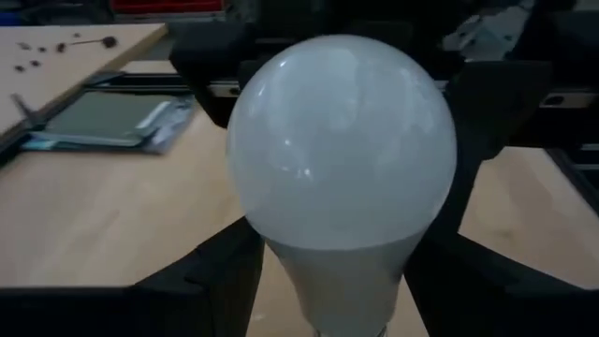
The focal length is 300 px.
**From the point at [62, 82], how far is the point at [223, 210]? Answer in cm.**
53.0

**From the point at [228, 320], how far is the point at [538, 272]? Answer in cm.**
6.9

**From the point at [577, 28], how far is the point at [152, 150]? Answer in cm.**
42.6

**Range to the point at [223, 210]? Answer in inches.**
12.9

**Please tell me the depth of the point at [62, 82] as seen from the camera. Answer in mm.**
603

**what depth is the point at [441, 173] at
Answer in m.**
0.063

